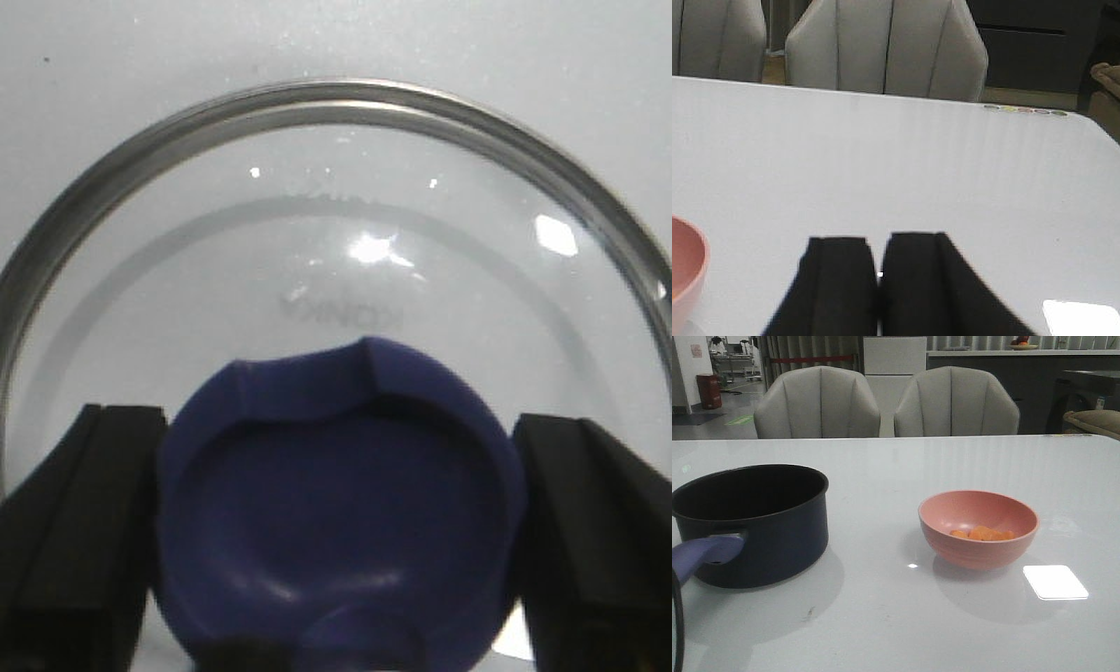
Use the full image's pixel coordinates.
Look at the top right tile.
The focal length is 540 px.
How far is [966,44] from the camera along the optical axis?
1170 millimetres

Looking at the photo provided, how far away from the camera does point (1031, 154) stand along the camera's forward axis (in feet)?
2.399

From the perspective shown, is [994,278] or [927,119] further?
[927,119]

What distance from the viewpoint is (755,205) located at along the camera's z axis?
53.1 cm

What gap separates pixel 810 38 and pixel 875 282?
1.144 m

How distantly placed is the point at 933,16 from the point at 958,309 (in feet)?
3.907

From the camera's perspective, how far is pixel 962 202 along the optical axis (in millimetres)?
588

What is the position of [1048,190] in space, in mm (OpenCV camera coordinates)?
(174, 25, 639)

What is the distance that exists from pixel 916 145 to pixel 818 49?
57.4 cm

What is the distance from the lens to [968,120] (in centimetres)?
82.9

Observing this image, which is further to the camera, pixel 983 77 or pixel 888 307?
pixel 983 77

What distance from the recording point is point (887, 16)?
1.252 meters

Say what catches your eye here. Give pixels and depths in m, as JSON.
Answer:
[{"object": "bowl", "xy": [682, 300], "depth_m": 0.311}]

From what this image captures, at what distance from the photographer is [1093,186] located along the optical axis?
65.8 centimetres

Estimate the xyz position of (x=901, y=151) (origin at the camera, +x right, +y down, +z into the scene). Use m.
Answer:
(0.006, -0.022, 0.696)

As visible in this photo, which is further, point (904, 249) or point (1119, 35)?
point (1119, 35)

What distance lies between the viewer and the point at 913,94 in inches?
49.54

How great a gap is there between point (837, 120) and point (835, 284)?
68.6 cm
